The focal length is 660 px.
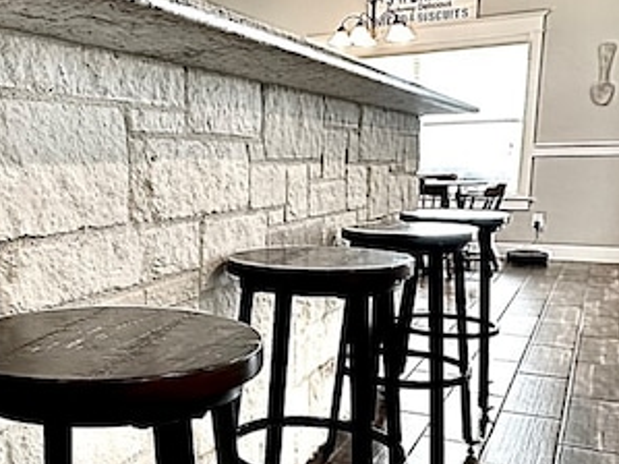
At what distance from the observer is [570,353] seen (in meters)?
3.01

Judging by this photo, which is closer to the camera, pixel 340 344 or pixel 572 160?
pixel 340 344

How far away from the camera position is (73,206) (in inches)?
41.2

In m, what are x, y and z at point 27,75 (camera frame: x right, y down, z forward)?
(-0.40, -0.22, 0.97)

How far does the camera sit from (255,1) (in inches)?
294

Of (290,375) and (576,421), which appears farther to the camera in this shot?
(576,421)

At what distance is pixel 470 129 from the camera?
21.8 ft

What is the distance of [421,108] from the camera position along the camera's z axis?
8.36ft

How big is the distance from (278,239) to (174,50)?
2.19ft

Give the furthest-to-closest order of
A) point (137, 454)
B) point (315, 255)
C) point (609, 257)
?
1. point (609, 257)
2. point (315, 255)
3. point (137, 454)

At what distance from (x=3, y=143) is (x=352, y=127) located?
1.37m

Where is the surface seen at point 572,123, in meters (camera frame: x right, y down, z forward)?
(2.34, -0.94, 5.90)

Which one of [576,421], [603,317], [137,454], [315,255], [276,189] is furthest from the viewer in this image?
[603,317]

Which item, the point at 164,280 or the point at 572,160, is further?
the point at 572,160

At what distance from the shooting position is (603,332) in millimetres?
3391

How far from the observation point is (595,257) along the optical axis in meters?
5.87

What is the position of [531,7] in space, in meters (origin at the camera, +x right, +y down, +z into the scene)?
(1.96, -1.96, 5.98)

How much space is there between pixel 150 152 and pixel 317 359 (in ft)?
3.28

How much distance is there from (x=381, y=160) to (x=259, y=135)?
3.25 feet

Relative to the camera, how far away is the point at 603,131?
19.0ft

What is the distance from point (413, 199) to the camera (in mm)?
2924

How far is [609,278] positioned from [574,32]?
2.22 meters

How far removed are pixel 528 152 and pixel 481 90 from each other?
896 millimetres
